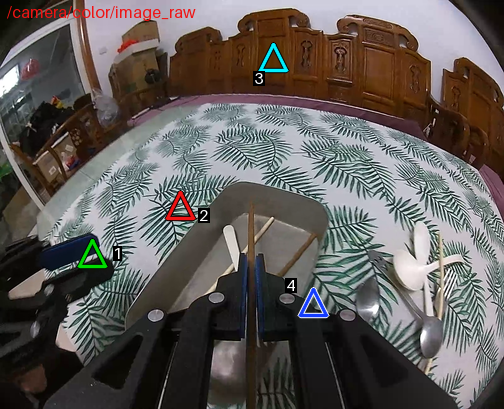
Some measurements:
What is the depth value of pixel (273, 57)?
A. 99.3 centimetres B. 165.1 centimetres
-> A
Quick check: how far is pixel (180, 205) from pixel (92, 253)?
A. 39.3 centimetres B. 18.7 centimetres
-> B
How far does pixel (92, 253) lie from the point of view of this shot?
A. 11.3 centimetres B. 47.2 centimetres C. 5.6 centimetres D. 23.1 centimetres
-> A
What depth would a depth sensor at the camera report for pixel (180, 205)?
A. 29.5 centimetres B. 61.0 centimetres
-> A
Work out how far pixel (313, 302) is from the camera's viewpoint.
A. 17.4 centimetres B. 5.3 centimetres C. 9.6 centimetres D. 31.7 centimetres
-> A
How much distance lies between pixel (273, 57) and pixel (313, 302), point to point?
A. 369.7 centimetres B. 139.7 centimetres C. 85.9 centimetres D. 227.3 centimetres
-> B
